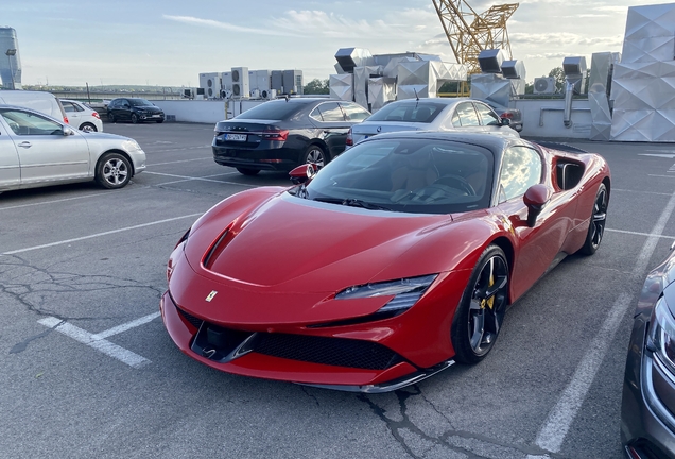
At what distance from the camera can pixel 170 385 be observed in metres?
2.88

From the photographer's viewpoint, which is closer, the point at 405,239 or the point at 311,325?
the point at 311,325

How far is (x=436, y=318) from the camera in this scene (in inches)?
105

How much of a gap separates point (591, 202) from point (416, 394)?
9.96 feet

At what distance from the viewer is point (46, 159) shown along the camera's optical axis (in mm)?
8188

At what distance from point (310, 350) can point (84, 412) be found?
1.16 meters

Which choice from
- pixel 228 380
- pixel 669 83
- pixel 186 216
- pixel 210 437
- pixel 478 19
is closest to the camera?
pixel 210 437

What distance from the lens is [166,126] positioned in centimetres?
2833

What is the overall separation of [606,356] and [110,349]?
3.01 meters

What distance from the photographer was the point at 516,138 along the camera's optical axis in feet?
13.8

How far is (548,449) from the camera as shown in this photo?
7.78 ft

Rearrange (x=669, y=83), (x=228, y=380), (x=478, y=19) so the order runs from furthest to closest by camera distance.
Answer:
(x=478, y=19)
(x=669, y=83)
(x=228, y=380)

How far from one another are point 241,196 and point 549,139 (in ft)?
64.6

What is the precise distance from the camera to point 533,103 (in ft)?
71.9

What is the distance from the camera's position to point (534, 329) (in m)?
3.62

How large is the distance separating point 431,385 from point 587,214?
108 inches

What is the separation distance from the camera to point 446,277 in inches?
107

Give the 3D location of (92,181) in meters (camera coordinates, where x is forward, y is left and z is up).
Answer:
(9.53, 4.33, 0.85)

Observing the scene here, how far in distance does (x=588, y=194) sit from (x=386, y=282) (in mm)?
2987

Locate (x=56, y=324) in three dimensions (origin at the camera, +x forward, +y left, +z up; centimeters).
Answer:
(367, 191, -65)

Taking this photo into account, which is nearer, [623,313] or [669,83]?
[623,313]

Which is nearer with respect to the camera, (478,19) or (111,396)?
(111,396)

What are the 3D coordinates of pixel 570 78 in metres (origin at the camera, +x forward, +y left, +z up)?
(25.19, -10.89, 7.07)
